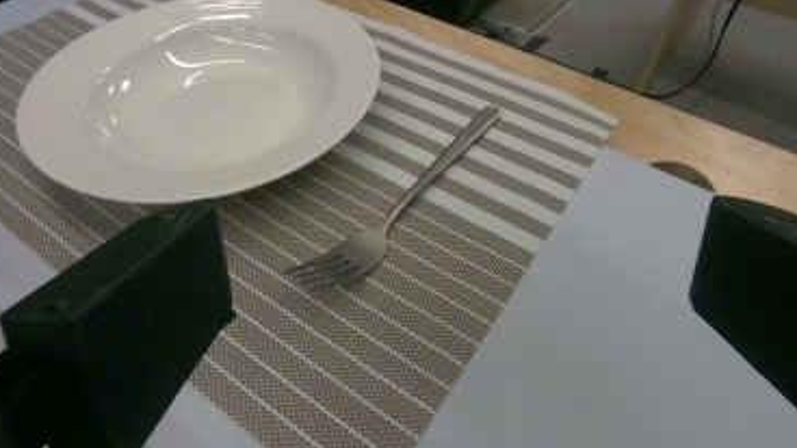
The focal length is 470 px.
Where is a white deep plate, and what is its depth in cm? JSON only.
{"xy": [200, 91], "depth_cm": 32.9}
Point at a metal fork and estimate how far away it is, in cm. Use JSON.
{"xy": [395, 206], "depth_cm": 27.2}
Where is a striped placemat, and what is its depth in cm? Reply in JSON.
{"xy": [401, 332], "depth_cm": 22.8}
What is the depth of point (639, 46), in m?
1.70
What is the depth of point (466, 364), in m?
0.22
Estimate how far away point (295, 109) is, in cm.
31.6
